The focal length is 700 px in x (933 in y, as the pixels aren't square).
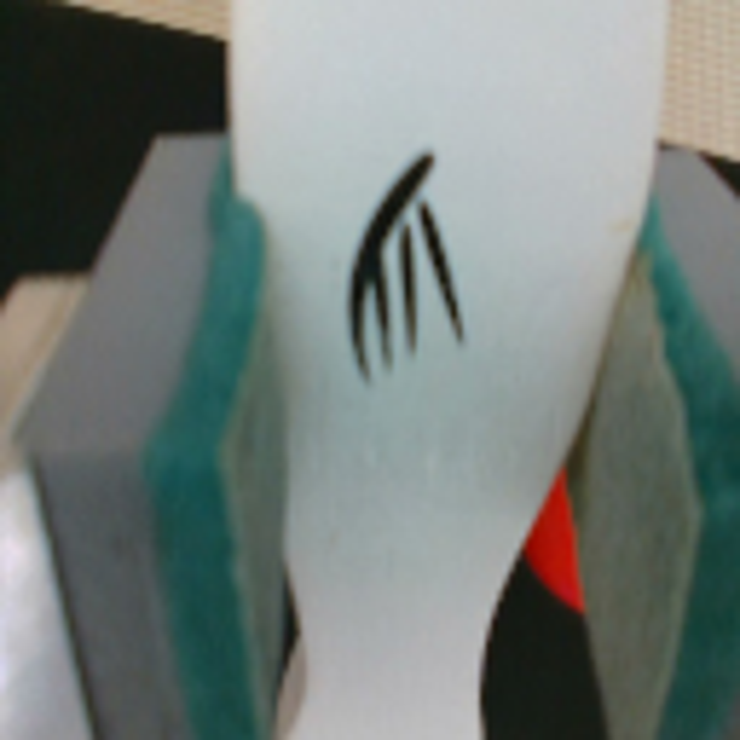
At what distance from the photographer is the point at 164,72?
0.186m

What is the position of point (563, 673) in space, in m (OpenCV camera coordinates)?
(0.071, 0.081, 0.257)

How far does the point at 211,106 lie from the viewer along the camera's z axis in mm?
189

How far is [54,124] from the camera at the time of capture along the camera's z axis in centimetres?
18.8

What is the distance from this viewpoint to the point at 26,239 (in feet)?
0.647

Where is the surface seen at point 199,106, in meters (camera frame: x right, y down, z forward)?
(-0.045, -0.054, 0.189)

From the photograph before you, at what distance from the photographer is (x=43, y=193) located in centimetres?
19.4

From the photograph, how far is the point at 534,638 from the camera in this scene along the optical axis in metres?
0.252

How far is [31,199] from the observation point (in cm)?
19.4

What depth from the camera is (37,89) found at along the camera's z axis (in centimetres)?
18.5

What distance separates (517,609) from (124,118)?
0.173 meters

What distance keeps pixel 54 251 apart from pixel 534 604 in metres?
0.176

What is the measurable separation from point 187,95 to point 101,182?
3.0 centimetres

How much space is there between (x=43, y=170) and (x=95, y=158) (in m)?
0.014

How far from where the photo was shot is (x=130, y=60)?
18.4cm

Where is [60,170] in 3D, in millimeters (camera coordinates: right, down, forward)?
(-83, -42, 192)
